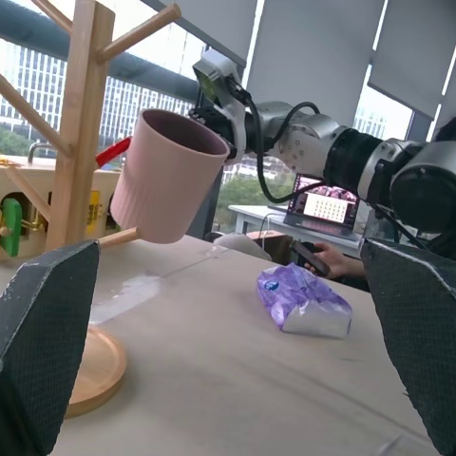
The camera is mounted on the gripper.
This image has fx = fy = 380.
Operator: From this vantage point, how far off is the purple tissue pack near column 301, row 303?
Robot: Depth: 45.6 cm.
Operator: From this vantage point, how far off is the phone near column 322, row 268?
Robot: Depth: 78.7 cm.
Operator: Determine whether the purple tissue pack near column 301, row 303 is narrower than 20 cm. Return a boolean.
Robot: True
